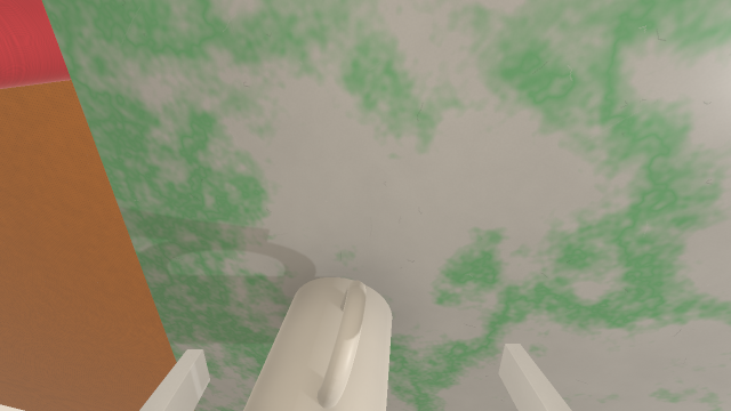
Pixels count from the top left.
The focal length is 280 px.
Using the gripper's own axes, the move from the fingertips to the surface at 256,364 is 10 centimetres to the left, 15 centimetres down and 13 centimetres forward.
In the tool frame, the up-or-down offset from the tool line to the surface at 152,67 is 11 centimetres up.
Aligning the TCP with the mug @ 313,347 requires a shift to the left.
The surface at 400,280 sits 9 centimetres from the gripper's fingertips.
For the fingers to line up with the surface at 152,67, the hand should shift 10 centimetres to the left.
